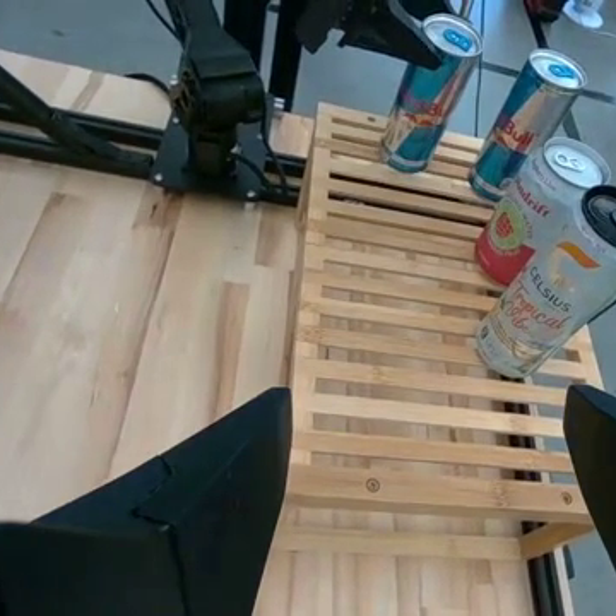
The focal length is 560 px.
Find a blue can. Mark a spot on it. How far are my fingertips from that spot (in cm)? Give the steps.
Where the fingertips would meet: pixel (435, 404), depth ≈ 10.9 cm
Blue can: pixel (430, 88), depth ≈ 44.8 cm
Forward = object depth − fingertip depth = 44.8 − 10.9 = 33.9 cm
Right of the fingertips ≈ 2.9 cm
Down from the fingertips ≈ -19.8 cm
Distance = √(forward² + right² + down²) = √(33.9² + 2.9² + (-19.8)²) = 39.4 cm
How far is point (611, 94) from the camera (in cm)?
289.9
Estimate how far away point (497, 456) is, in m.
0.40
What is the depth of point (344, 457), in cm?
37.5
